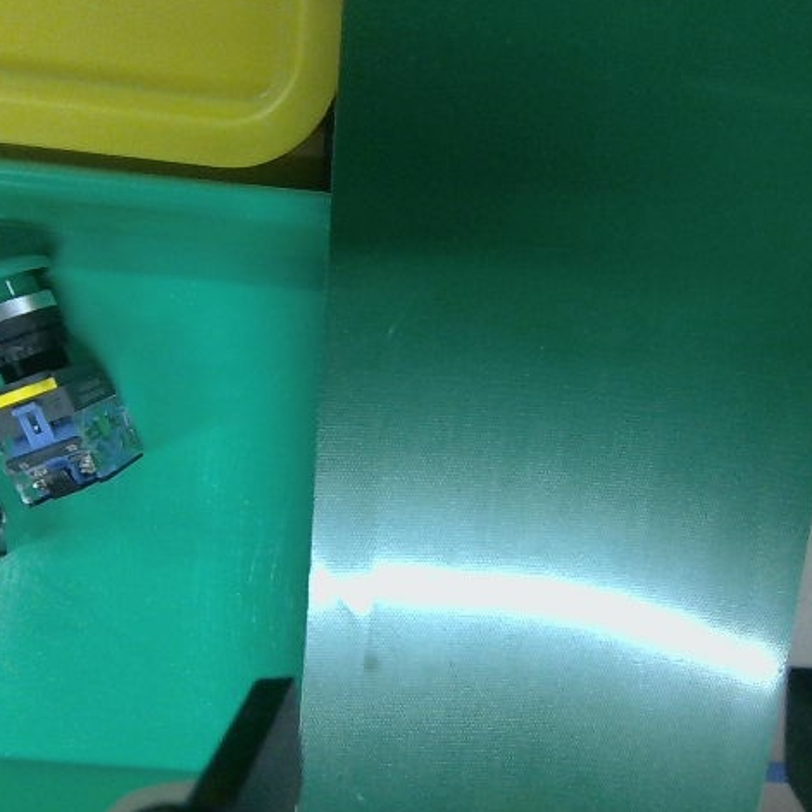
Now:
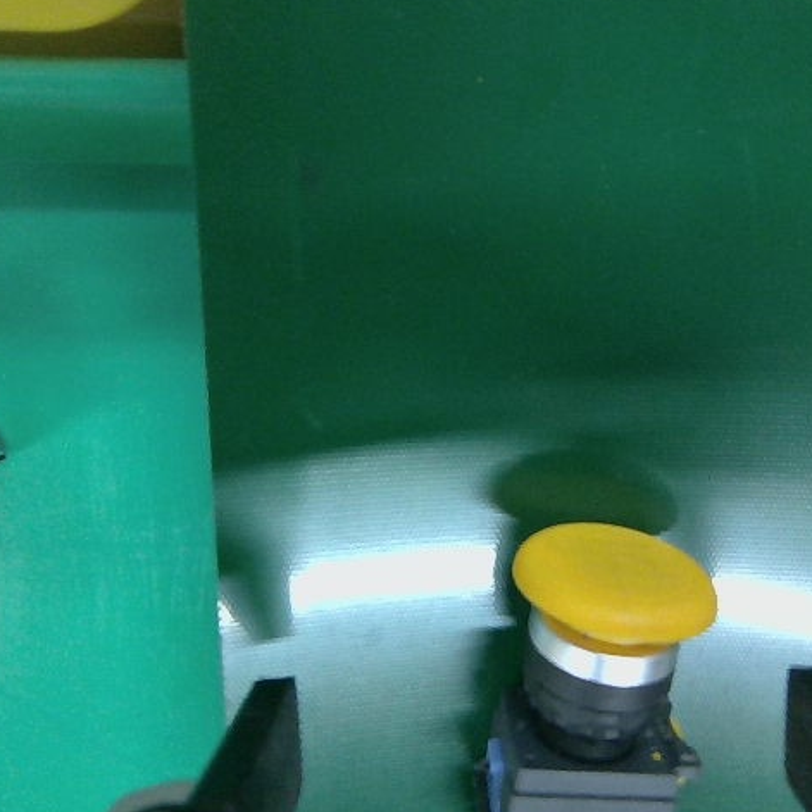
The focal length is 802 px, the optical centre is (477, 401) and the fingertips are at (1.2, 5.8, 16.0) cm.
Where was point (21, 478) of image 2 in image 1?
[152, 471]
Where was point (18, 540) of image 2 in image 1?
[143, 518]
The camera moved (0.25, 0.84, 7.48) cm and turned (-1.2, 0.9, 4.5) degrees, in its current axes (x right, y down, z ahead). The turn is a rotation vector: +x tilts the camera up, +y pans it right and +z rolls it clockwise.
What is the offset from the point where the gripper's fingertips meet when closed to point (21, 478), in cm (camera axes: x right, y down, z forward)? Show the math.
In image 1: (152, 471)
Lens distortion: small
Corrected for the turn = (152, 471) rotated by (1.2, -0.9, -4.5) degrees = (144, 480)
Shift in x = 144 - 21 = 123 px
Pixels from centre = 144 - 477 = -333 px
Depth = (focal length * move right - pixels from centre * move ahead) / shift = (802 * 0.25 - (-333) * 7.48) / 123 = (200.5 - (-2490.84)) / 123 = 2691.34 / 123 = 21.9 cm
Right of the camera = (x - centre x) * depth / focal length = (21 - 477) * 21.9 / 802 = -12.5 cm
Down from the camera = (y - centre y) * depth / focal length = (478 - 401) * 21.9 / 802 = 2.1 cm
From the fingertips = (right, down, depth) - fingertips = (-12.5, 2.1, 21.9) - (1.2, 5.8, 16.0) = (-13.7, -3.7, 5.9) cm
Would the fingertips close on that exact spot? no
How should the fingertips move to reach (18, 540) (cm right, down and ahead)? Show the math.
In image 1: (143, 518)
Lens distortion: small
Corrected for the turn = (143, 518) rotated by (1.2, -0.9, -4.5) degrees = (139, 528)
Shift in x = 139 - 18 = 121 px
Pixels from centre = 139 - 477 = -338 px
Depth = (focal length * move right - pixels from centre * move ahead) / shift = (802 * 0.25 - (-338) * 7.48) / 121 = (200.5 - (-2528.24)) / 121 = 2728.74 / 121 = 22.6 cm
Right of the camera = (x - centre x) * depth / focal length = (18 - 477) * 22.6 / 802 = -12.9 cm
Down from the camera = (y - centre y) * depth / focal length = (540 - 401) * 22.6 / 802 = 3.9 cm
From the fingertips = (right, down, depth) - fingertips = (-12.9, 3.9, 22.6) - (1.2, 5.8, 16.0) = (-14.1, -1.9, 6.6) cm
Would the fingertips close on that exact spot? no
